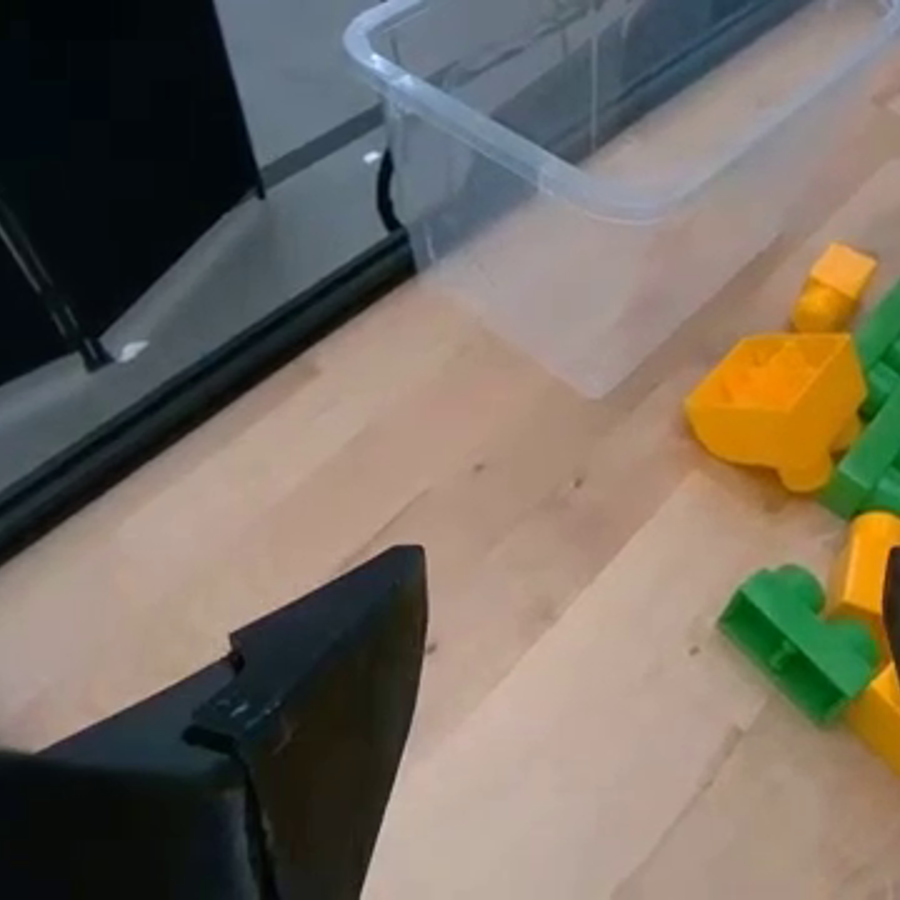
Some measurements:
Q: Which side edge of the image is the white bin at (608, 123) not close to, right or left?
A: left
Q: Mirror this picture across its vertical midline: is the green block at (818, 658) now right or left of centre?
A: left
